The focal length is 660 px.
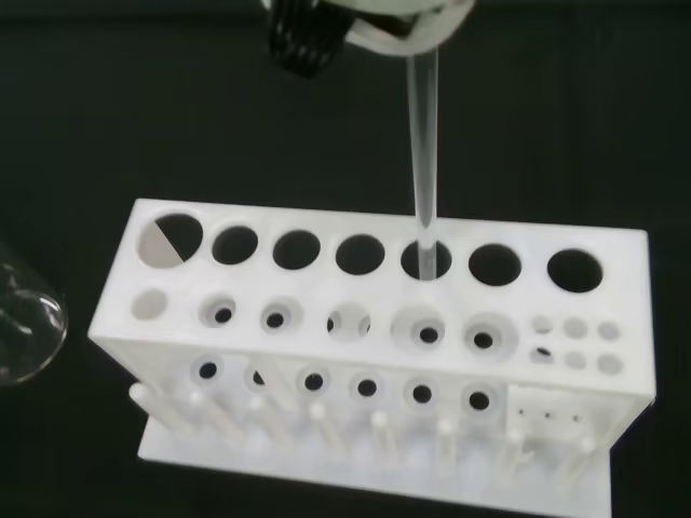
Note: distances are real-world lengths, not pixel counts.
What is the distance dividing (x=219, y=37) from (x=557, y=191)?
0.270 metres

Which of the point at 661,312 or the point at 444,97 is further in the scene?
the point at 444,97

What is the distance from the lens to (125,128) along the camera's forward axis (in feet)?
1.497

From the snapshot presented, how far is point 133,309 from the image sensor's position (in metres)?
0.285

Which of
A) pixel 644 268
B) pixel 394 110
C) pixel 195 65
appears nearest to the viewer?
pixel 644 268

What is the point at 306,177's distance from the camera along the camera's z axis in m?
0.420

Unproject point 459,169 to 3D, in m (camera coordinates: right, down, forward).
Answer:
(0.069, -0.056, 0.410)

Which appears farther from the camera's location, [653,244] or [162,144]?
[162,144]

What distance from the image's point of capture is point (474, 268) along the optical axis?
1.248 feet

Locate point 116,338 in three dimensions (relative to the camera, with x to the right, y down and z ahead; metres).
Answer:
(-0.098, 0.033, 0.279)

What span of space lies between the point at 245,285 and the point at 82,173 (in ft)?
0.713

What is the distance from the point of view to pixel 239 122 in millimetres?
448

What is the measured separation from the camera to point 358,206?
1.328 feet

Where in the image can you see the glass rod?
[423,162]

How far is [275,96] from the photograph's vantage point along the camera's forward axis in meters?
0.456

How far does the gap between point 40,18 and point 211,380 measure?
0.349m

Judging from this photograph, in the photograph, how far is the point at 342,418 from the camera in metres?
0.335

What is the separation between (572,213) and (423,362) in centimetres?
17.8
